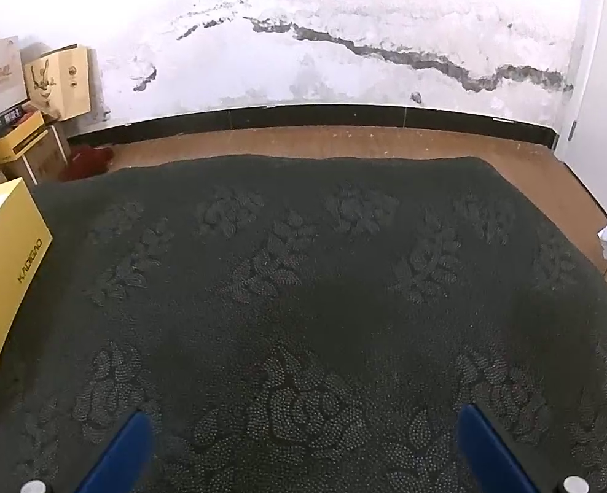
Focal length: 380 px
What's the spatial distance between the wooden floor at (336, 139) and the surface at (313, 78)? Tell me briefly.
Answer:
1.0 ft or so.
What's the spatial distance between the surface at (512, 168) and the surface at (147, 104)? Tell me briefly.
Answer:
5.5 ft or so.
What's the spatial distance between the surface at (168, 454) and the surface at (467, 483)? Tell me briefly.
Answer:
0.8 ft or so.
What's the spatial distance between the surface at (588, 66) and the surface at (176, 250)? Tell me briefly.
Answer:
6.0 ft or so.
camera to the wooden floor at (336, 139) distance pls
Answer in a sentence.
Answer:
It's 5.2 ft away.
how far away is the surface at (176, 250) from the camera in this shot
Tell me briefly.
Answer:
1.4 ft, roughly.
